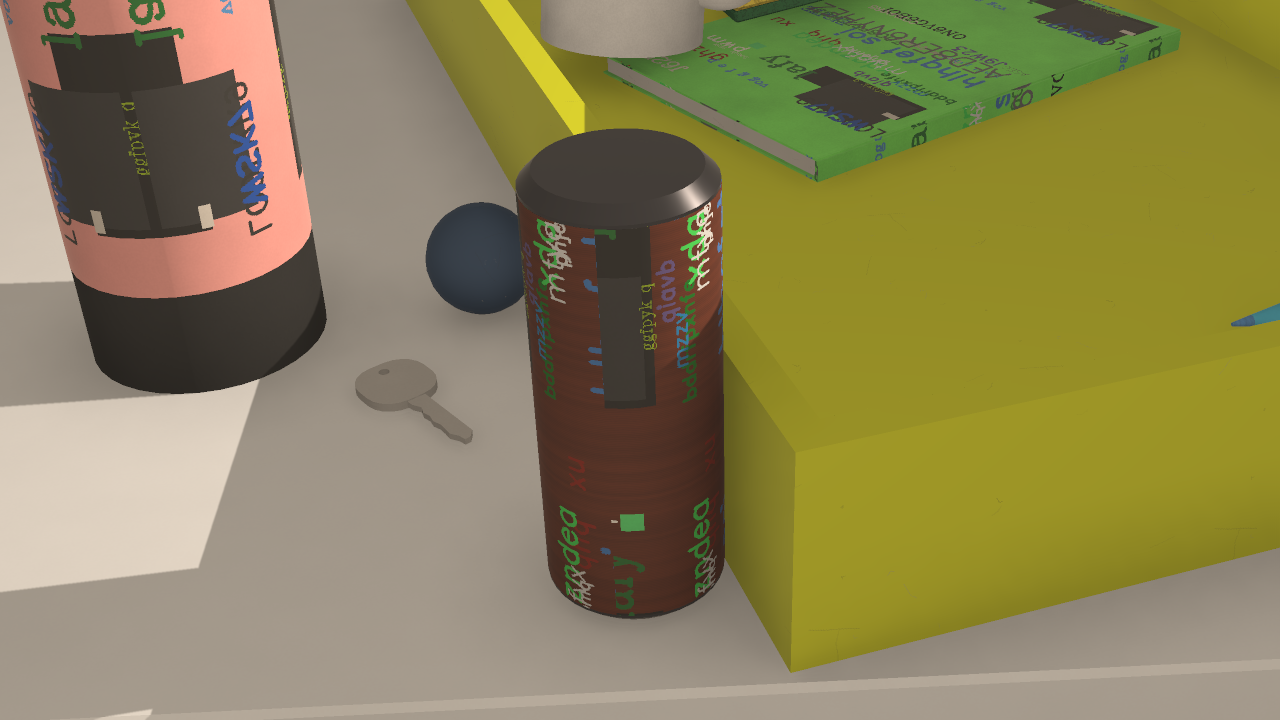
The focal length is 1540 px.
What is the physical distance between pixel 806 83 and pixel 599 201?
393 mm

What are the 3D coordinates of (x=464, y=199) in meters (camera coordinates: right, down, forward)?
(-0.078, -0.071, 0.682)

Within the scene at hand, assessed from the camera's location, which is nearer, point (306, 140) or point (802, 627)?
point (802, 627)

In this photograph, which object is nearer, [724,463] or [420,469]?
[724,463]

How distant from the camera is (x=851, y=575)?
413mm

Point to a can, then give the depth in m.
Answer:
(627, 366), 0.394 m

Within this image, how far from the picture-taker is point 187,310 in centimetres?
53.8

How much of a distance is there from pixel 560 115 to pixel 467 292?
7.4 centimetres

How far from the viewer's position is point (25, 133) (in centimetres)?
76.2

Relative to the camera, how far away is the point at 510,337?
0.581m

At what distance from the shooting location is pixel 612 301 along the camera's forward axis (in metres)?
0.384

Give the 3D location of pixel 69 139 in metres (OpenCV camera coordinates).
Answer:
(-0.188, -0.073, 0.508)

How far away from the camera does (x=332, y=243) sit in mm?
651

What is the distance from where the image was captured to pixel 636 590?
0.434m

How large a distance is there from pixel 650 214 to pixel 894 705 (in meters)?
0.156

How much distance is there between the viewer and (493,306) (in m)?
0.581

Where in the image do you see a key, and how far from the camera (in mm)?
(408,392), 545 mm

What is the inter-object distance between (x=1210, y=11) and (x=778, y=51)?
9.16 inches

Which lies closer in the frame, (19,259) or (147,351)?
(147,351)
